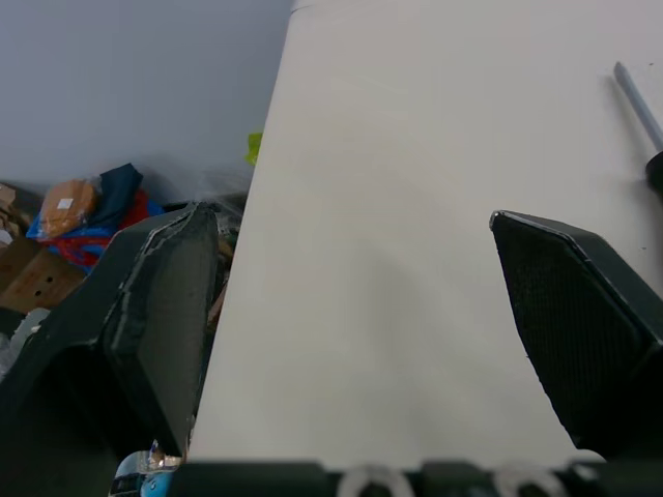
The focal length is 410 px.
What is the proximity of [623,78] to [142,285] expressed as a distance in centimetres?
26.9

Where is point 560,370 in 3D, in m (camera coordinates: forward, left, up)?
(0.072, -0.041, -0.022)

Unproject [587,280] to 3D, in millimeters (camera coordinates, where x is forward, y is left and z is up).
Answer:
(65, -41, -5)

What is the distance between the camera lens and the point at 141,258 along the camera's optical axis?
0.064m

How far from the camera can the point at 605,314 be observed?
61mm

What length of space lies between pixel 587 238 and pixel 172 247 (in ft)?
0.239

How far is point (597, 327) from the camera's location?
0.208 feet

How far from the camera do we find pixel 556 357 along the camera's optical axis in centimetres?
7.4

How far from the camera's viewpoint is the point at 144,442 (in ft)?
0.208

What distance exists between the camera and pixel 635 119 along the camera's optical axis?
0.667 feet

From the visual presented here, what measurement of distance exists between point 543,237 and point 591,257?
1.1cm

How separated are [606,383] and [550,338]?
0.014 m

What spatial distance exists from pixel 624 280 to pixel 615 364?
0.044 feet

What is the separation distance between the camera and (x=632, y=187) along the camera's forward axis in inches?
7.08

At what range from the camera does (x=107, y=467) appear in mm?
62

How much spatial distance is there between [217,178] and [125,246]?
89.5 centimetres

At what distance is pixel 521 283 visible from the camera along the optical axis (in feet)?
0.284

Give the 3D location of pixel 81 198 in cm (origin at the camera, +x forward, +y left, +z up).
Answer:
(93.2, 57.8, 11.6)
